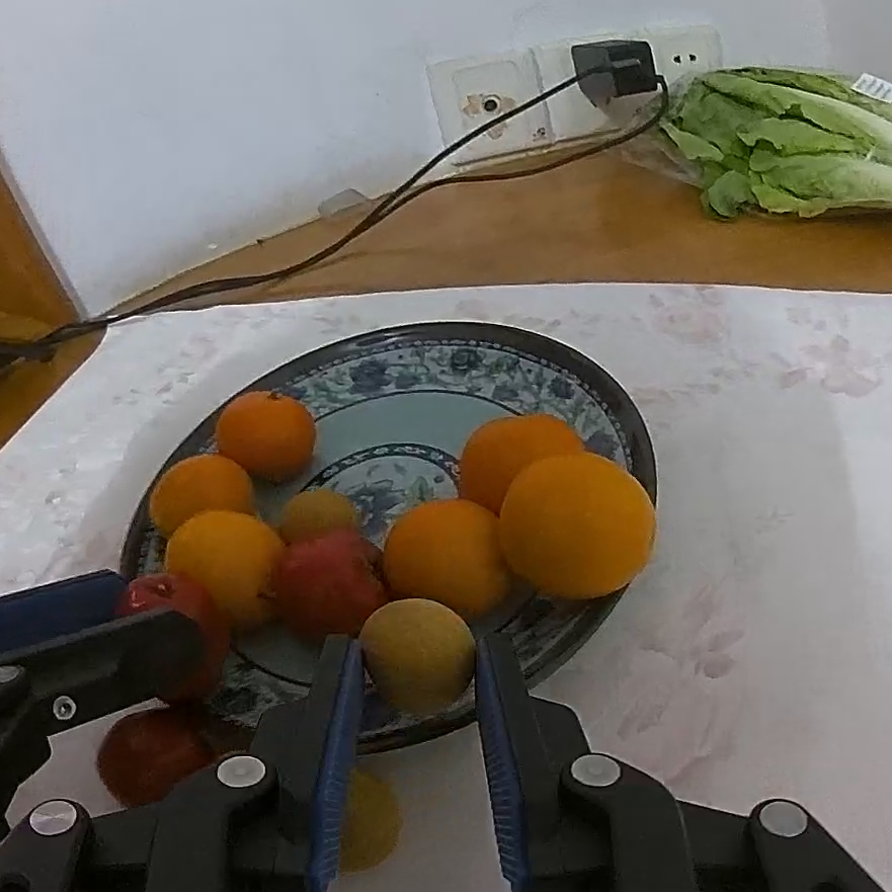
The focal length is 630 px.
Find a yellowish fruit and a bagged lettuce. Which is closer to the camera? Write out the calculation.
Yellowish fruit: pixel (418, 653), depth ≈ 11.9 cm
Bagged lettuce: pixel (815, 143), depth ≈ 27.5 cm
Compare the depths: 11.9 < 27.5
Closer to the camera: yellowish fruit
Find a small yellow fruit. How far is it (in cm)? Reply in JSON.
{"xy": [317, 510], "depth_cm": 18.5}
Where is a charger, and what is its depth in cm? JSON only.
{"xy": [613, 71], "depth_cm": 35.9}
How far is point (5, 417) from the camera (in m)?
0.388
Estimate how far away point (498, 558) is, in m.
0.152
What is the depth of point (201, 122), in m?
0.395
